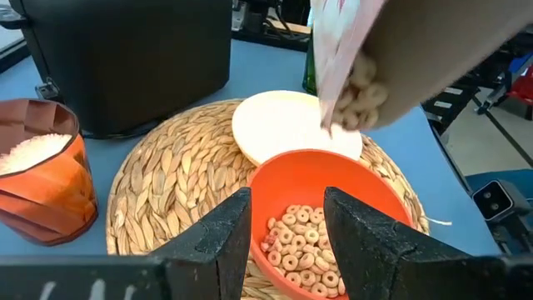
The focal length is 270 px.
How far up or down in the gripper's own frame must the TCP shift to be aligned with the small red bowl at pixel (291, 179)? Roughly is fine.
The up/down move of the end effector in its own frame that lines it up with the small red bowl at pixel (291, 179) is 68 mm down.
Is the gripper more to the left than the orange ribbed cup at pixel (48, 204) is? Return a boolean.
False
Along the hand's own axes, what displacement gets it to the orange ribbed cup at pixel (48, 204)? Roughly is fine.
Move the gripper 179 mm left, 52 mm down and 81 mm forward.
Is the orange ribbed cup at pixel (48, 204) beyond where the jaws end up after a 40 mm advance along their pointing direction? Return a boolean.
True
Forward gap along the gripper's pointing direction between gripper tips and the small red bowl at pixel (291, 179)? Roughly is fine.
160 mm from the fingertips.
